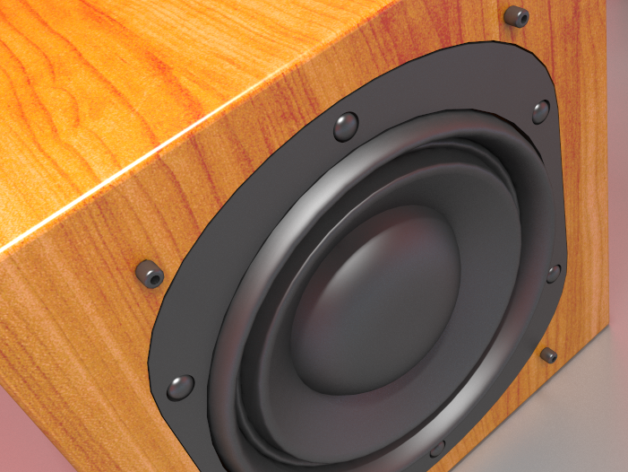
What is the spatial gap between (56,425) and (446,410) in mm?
277

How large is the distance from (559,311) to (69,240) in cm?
38

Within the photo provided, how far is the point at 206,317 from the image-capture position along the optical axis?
1.17 feet

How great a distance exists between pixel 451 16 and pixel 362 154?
76 millimetres

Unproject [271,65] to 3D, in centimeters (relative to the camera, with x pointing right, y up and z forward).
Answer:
(-2, 7, 32)

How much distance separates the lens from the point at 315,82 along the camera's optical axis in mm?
334

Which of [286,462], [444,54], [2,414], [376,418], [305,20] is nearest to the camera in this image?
[305,20]

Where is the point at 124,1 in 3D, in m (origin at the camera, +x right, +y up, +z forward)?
(-0.10, 0.12, 0.41)

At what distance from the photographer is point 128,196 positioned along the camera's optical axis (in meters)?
0.30

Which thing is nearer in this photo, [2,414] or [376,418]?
[376,418]

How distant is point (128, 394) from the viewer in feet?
1.15

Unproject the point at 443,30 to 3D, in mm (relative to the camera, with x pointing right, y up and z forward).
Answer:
(60, 95, 366)

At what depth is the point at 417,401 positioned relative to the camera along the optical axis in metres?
0.51

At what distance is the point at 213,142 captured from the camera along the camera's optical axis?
1.04 feet

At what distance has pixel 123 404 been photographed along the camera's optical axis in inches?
13.8

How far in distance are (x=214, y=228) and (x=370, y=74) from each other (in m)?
0.10

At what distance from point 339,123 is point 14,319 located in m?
0.16

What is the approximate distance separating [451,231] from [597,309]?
0.20 meters

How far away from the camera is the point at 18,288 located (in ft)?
0.96

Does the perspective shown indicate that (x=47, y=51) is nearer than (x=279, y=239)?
No

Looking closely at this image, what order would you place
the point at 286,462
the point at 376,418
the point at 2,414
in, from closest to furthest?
the point at 286,462, the point at 376,418, the point at 2,414

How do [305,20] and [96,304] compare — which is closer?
[96,304]

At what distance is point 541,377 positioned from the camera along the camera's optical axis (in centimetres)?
59
